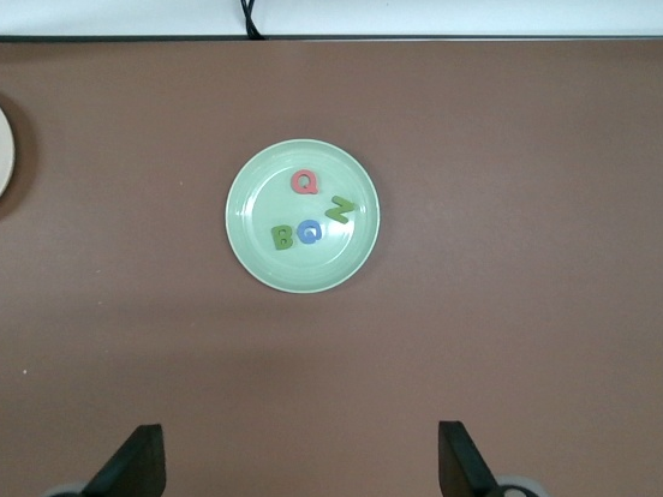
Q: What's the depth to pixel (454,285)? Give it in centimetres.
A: Looks like 61.6 cm.
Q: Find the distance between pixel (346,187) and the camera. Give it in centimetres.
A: It's about 61.2 cm away.
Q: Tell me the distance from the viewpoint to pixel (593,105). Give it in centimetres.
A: It's about 61.7 cm away.
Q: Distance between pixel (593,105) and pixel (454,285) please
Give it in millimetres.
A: Around 303 mm.
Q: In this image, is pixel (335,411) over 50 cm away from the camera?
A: Yes.
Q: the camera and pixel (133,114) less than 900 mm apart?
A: Yes.
